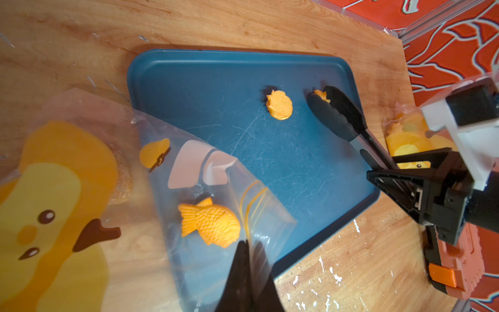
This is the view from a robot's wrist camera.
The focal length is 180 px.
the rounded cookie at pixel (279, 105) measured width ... 40 millimeters
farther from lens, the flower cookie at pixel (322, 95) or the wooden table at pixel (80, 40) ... The flower cookie
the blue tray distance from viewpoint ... 219 millimeters
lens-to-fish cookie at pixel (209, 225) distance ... 165 millimeters
